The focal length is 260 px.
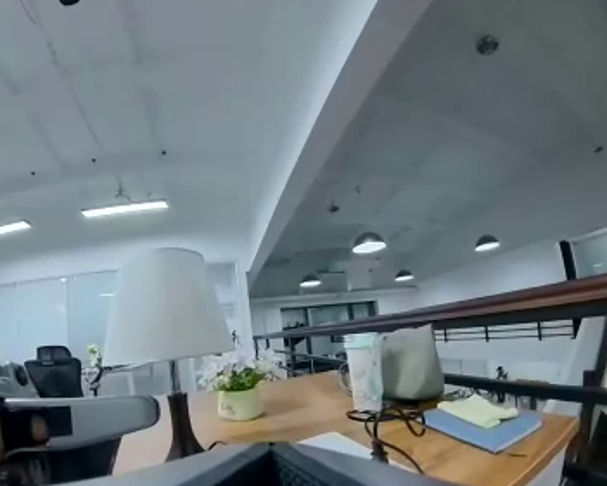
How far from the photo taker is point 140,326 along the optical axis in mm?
285

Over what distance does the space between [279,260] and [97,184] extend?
3.842 m

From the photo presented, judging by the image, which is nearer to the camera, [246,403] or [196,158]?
[246,403]

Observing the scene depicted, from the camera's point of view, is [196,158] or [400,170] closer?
[196,158]

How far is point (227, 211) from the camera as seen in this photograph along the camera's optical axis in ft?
14.694

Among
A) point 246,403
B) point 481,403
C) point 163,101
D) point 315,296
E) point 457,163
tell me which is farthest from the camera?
point 315,296

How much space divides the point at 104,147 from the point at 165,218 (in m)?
1.581

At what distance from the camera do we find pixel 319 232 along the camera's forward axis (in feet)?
17.988

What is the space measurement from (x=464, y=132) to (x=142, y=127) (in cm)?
408.7

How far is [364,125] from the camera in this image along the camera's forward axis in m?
3.317

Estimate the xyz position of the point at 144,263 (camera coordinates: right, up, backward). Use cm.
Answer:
(-22.1, -2.0, -32.9)

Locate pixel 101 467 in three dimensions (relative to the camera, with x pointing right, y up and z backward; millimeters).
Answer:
(-131, -138, -97)

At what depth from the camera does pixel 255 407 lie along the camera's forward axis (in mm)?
549

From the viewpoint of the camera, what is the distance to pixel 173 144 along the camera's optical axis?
10.677 ft

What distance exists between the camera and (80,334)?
121.11 inches

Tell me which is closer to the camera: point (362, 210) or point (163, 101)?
point (163, 101)

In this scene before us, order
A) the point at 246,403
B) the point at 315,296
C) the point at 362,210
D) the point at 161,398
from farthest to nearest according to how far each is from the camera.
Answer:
the point at 315,296 > the point at 362,210 > the point at 161,398 > the point at 246,403

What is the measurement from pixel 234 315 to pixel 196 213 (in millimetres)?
1882

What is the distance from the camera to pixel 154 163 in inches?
135.64

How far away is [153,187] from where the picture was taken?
3.844 metres

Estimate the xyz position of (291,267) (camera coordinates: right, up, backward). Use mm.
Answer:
(-273, -545, -5995)

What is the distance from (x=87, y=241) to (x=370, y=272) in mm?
6128

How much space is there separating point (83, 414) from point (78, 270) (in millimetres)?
4938
